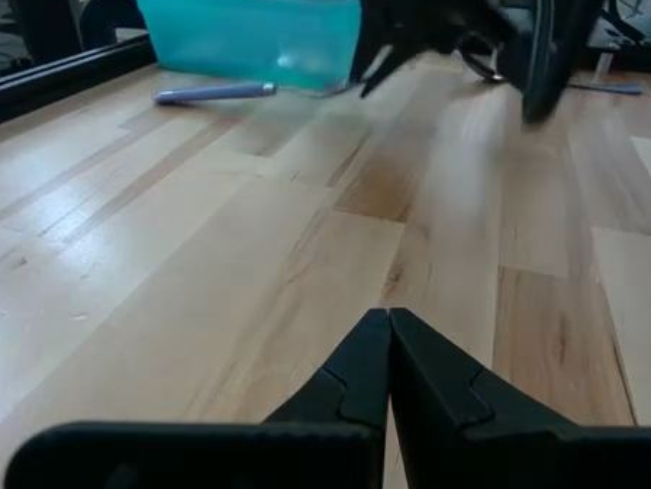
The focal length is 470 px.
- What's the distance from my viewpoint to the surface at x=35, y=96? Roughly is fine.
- Around 34 cm.
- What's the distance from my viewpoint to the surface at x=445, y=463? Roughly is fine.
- Around 6 cm.
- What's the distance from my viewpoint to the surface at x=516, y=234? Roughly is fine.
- Around 22 cm.
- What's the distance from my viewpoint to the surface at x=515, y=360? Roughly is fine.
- Around 16 cm.
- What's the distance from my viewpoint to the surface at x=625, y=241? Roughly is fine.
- Around 22 cm.
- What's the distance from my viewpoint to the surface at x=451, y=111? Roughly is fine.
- Around 36 cm.
